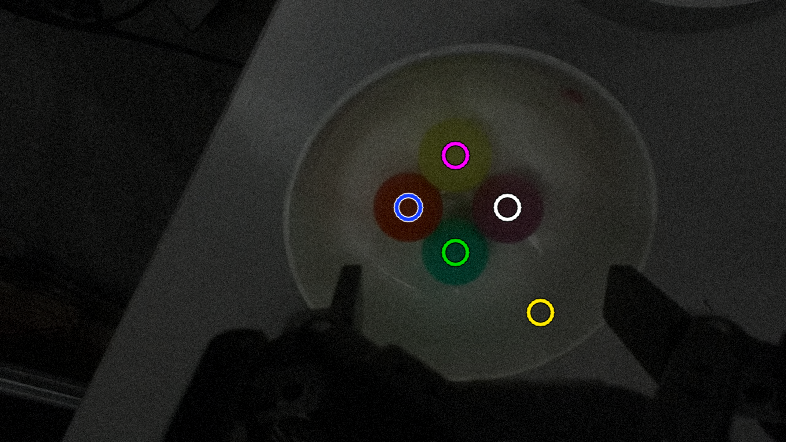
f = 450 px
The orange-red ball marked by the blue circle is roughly 4 cm across.
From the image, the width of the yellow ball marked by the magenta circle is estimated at 4 cm.
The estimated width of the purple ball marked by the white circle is 4 cm.
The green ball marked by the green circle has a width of 4 cm.
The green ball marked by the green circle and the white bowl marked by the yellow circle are 6 cm apart.
